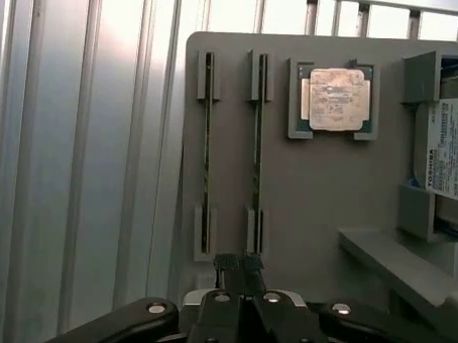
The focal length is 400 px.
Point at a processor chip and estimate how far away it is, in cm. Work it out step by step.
Location: (340, 91)
Edge pixels: (339, 69), (339, 130)
Size in pixels = 130 − 69 = 61 px
Real size ≈ 4.3 cm
Distance = focal length × real size ÷ size in pixels = 400 × 4.3 ÷ 61 = 28.2 cm
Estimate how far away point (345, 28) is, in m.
0.297
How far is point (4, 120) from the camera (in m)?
0.289
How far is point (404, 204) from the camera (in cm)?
28.9
